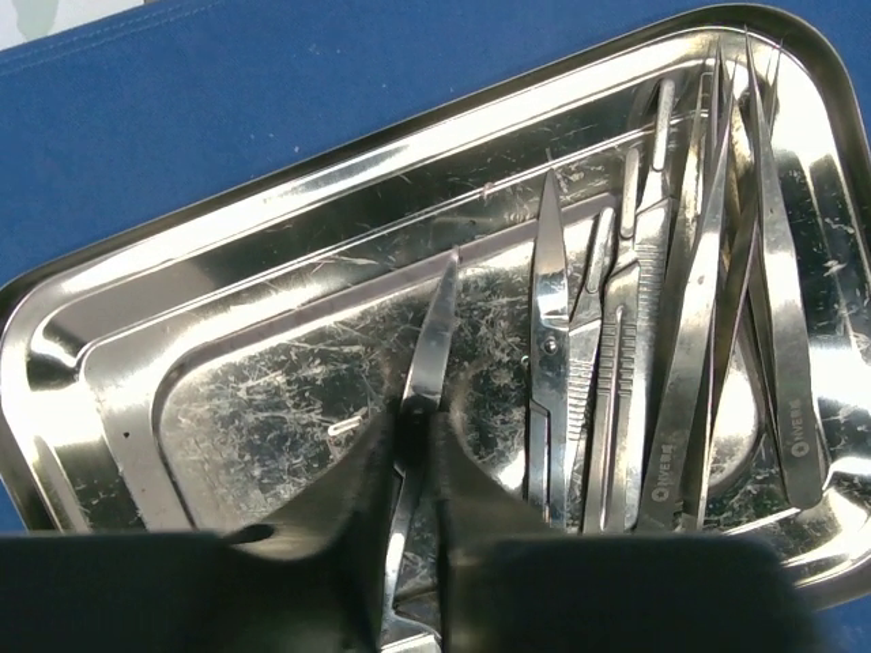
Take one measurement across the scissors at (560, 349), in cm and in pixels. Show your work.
Actual size: about 1.8 cm
Edge pixels: (530, 346), (596, 354)
Size in pixels = sqrt((596 - 530)^2 + (354 - 346)^2) = 66 px
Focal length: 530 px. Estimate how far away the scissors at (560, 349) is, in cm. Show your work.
Distance from the camera = focal length * actual size / size in pixels = 530 * 1.8 / 66 = 14.5 cm
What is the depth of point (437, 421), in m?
0.140
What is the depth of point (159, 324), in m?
0.149
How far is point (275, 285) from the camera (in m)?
0.147
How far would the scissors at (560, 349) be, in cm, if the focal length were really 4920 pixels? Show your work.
Distance from the camera = focal length * actual size / size in pixels = 4920 * 1.8 / 66 = 134.2 cm
